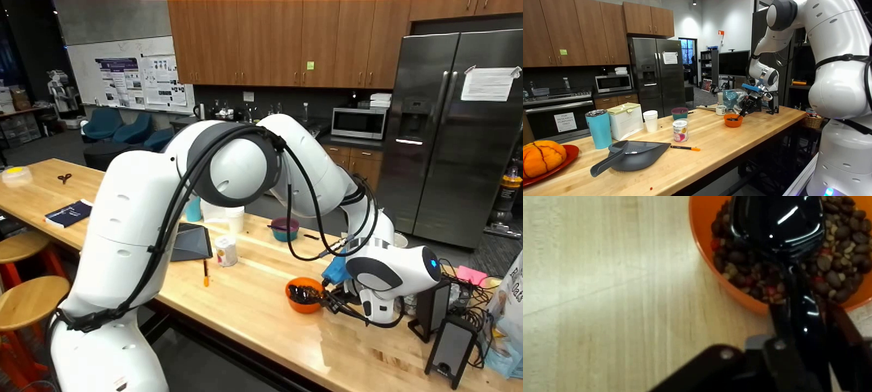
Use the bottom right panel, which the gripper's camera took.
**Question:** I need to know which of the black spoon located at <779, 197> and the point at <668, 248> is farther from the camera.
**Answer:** The point at <668, 248>, by depth.

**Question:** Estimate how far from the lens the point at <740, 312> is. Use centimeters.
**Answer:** I'd estimate 22 cm.

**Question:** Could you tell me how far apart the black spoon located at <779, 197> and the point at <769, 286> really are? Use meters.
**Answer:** Around 0.05 m.

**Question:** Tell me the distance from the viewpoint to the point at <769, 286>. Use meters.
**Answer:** I'd estimate 0.20 m.

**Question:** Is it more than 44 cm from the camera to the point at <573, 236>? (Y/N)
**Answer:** N

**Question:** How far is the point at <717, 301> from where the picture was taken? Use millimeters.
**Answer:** Estimated at 219 mm.

